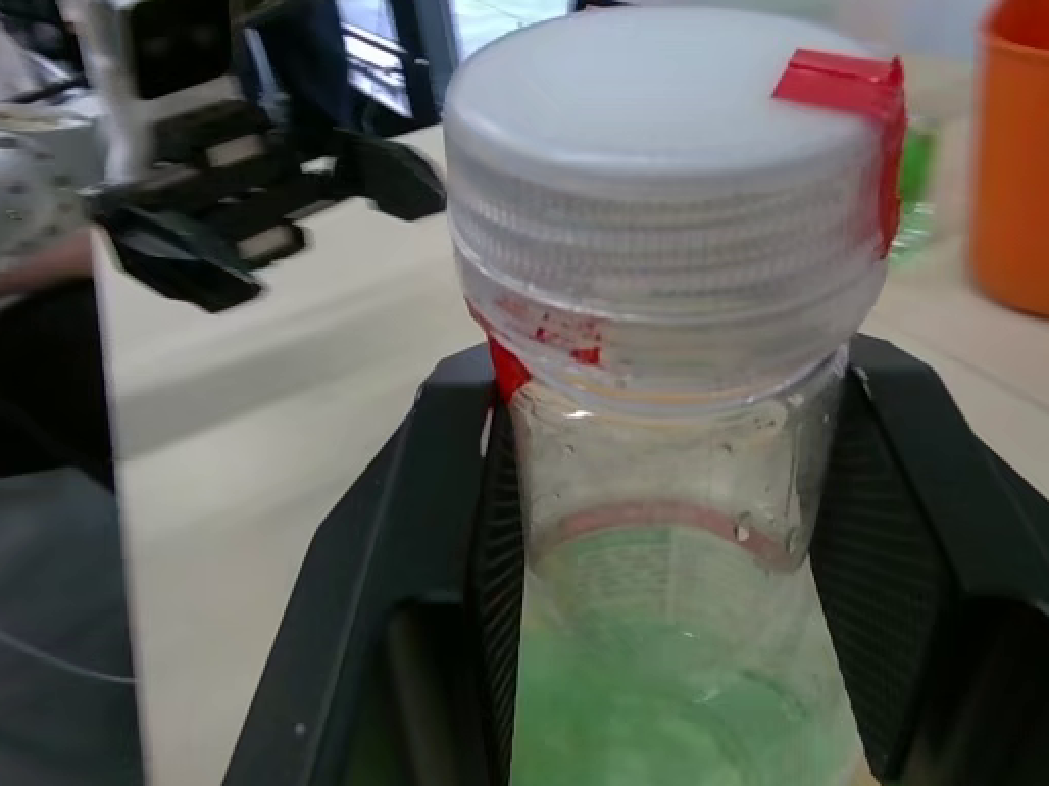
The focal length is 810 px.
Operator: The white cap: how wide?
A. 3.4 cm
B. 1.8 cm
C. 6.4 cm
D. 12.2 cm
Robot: A. 3.4 cm
